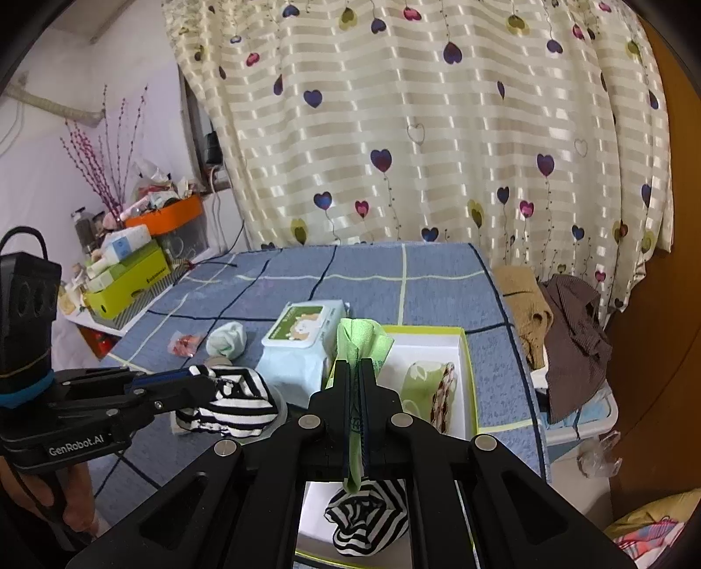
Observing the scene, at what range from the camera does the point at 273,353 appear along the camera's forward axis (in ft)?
0.930

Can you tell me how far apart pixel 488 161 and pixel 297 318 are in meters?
0.563

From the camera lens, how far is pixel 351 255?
0.627 metres

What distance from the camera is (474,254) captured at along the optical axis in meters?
0.542

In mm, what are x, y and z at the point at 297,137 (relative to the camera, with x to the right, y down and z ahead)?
(-128, -398, 577)

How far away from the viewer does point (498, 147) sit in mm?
492

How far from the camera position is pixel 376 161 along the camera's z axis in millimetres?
641

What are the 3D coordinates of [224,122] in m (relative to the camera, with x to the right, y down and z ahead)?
(-0.331, -0.466, 0.549)

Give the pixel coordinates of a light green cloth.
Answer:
(362, 339)

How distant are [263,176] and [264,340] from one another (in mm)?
550

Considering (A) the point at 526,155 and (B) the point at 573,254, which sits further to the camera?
(B) the point at 573,254

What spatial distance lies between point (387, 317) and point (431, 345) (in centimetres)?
9.5

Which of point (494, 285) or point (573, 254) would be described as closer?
point (494, 285)

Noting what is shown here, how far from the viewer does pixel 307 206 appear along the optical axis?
667 mm

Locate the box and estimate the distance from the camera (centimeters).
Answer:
[438,346], 34.3 centimeters

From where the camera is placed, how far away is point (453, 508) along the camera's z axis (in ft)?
0.138

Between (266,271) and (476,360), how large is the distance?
49.4cm

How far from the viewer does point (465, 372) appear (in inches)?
11.16

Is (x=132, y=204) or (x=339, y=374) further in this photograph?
(x=132, y=204)
